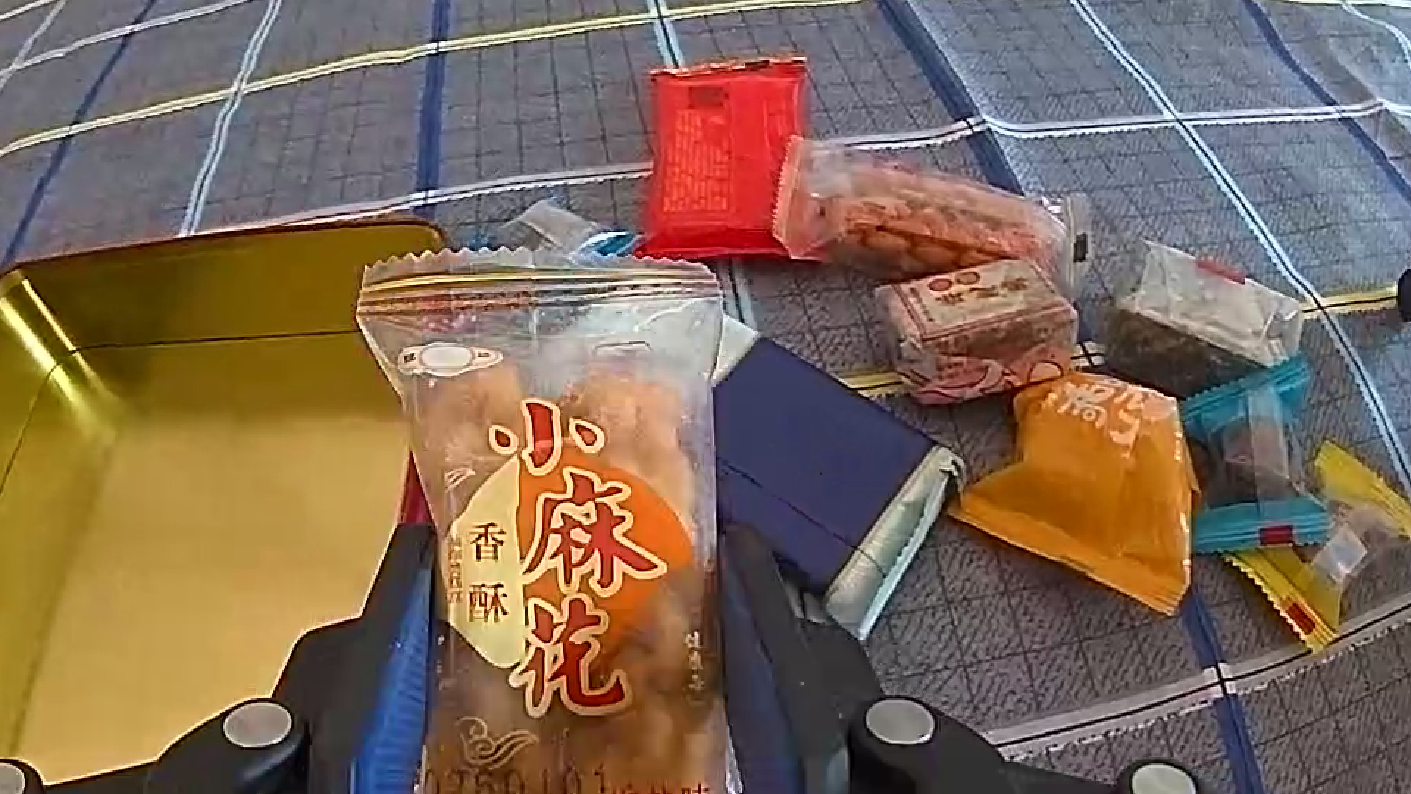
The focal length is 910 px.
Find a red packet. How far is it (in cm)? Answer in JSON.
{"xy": [729, 121], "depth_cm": 32.0}
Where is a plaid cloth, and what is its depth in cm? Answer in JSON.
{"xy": [1023, 2], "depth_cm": 37.8}
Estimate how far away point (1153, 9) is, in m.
0.36
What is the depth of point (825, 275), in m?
0.28
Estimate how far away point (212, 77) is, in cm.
43.0
